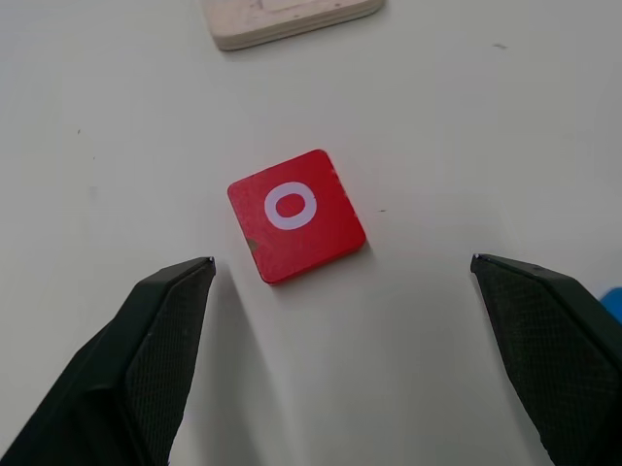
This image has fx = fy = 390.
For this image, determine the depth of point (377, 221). Looks like 11.1 cm.
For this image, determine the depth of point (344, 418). Looks like 9.8 cm.
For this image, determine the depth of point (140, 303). Looks like 7.0 cm.
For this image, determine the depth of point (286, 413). Looks like 9.9 cm.
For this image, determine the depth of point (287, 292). Looks like 10.6 cm.
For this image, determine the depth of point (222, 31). Looks like 13.1 cm.
